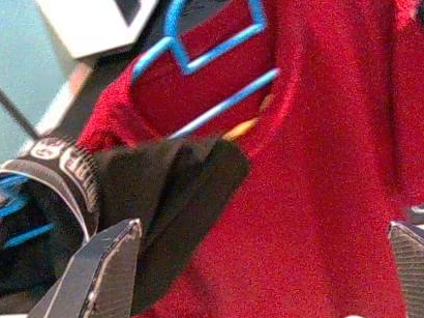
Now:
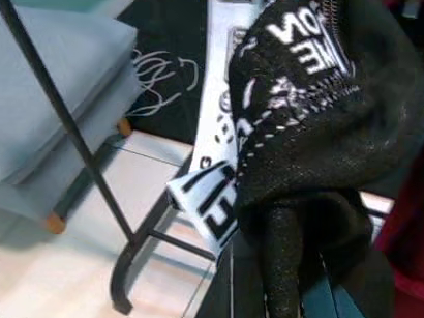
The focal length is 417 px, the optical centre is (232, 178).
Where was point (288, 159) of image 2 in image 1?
moved
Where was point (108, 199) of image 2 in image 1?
out of view
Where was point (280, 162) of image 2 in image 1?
moved
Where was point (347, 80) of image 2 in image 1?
moved
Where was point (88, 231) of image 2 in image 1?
out of view
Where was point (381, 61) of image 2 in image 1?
moved
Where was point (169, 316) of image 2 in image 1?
out of view
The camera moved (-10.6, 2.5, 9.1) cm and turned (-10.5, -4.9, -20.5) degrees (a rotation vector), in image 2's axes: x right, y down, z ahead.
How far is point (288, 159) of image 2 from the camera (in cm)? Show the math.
Match in image 1: it moved, so can't triangulate
Estimated depth ≈ 7.8 cm
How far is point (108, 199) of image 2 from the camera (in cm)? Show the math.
Match in image 1: out of view, so can't triangulate
Estimated depth ≈ 76.0 cm
